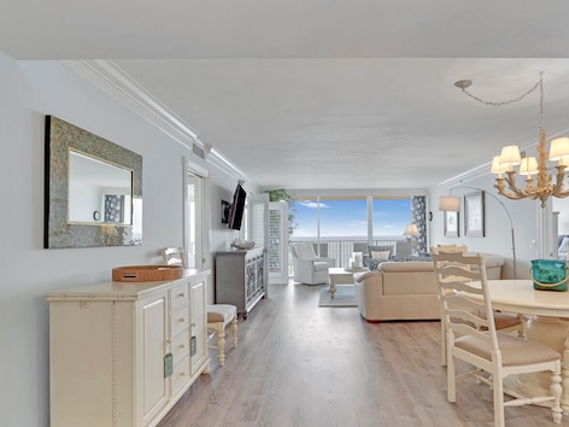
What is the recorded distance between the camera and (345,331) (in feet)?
16.3

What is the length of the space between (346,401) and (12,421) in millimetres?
1915

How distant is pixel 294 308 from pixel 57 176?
4.70 metres

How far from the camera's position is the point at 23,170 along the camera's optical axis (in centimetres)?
225

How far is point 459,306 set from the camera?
8.86 feet

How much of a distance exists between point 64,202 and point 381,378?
257 cm

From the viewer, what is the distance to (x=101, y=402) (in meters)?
2.28

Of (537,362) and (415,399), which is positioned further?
(415,399)

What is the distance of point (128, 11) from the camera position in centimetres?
177

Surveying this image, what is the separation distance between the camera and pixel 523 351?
2.46m

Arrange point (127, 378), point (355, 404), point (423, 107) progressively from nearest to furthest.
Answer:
point (127, 378), point (355, 404), point (423, 107)

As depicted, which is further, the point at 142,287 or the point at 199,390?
the point at 199,390

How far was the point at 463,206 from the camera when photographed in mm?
8372

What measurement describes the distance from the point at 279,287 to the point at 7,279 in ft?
23.5

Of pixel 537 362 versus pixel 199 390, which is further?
pixel 199 390

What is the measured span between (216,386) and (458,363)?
6.82ft

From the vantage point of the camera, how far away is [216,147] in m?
5.77

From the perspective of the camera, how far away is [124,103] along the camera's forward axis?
3302 mm

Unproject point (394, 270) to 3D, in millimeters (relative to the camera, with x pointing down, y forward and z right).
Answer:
(737, 5363, 1427)

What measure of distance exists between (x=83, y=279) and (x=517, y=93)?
3540mm

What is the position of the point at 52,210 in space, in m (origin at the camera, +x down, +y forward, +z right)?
(-0.02, 2.41, -1.25)

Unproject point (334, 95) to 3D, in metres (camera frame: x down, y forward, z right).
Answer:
(-0.98, 3.52, 0.42)

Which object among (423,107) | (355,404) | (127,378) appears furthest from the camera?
(423,107)
